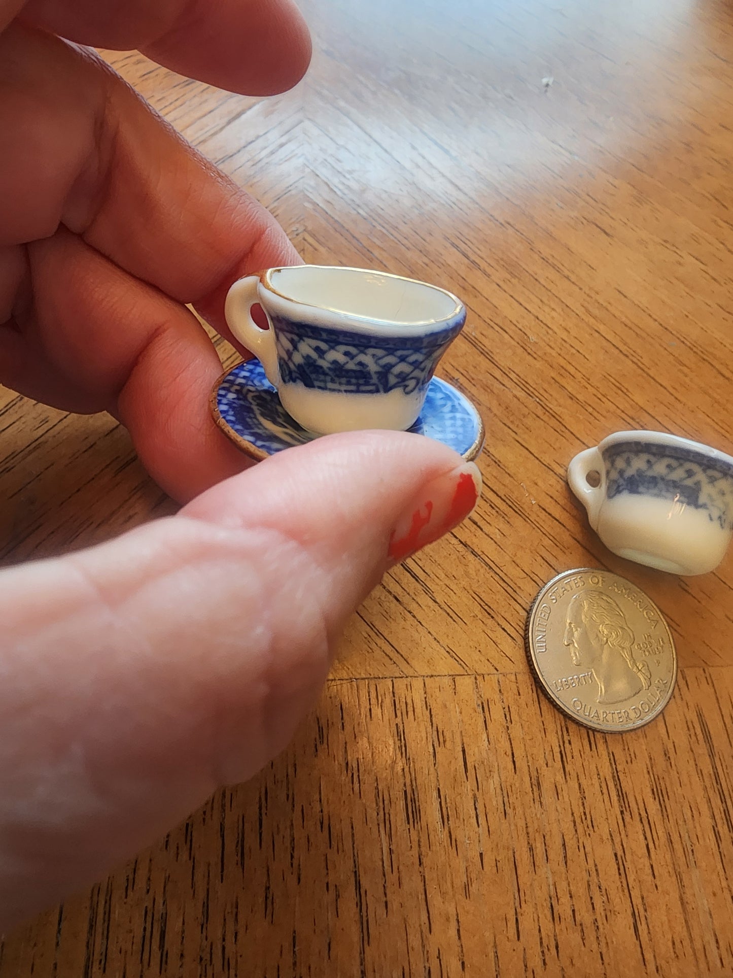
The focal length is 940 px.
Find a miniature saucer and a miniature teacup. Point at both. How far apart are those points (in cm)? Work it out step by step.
Miniature saucer: pixel (279, 430), depth ≈ 12.2 cm
Miniature teacup: pixel (346, 341), depth ≈ 11.2 cm
Gap across the image ≈ 1.3 cm
Depth gap = 12.2 − 11.2 = 1.0 cm
Straight-line distance = √(gap across the image² + depth gap²) = √(1.3² + 1.0²) = 1.6 cm
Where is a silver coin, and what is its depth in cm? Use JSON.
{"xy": [600, 650], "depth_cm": 13.0}
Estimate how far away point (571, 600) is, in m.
0.133
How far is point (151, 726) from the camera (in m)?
0.081
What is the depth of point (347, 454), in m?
0.094
